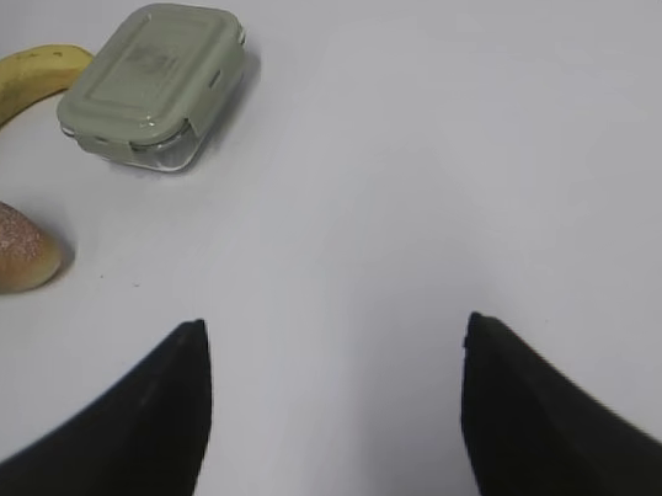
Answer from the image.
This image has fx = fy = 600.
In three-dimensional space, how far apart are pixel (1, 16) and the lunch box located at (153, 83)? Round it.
30 cm

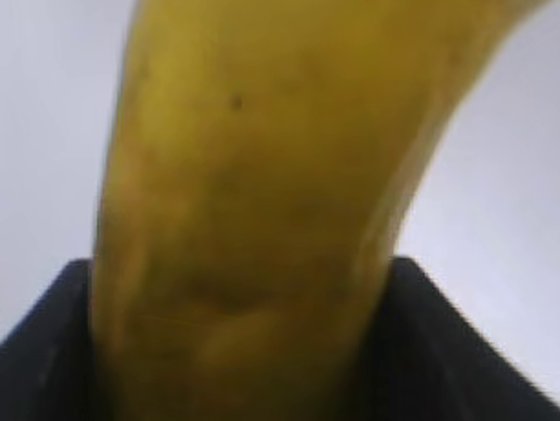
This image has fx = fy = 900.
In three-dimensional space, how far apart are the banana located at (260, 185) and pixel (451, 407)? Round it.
3 cm

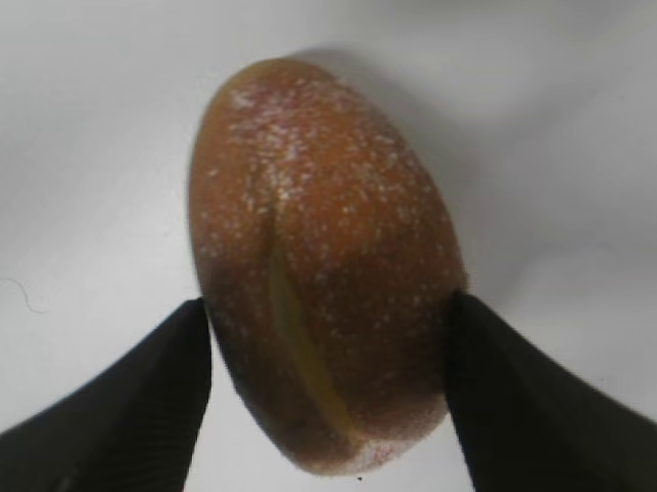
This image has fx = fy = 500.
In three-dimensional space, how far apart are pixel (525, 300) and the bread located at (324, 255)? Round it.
10 cm

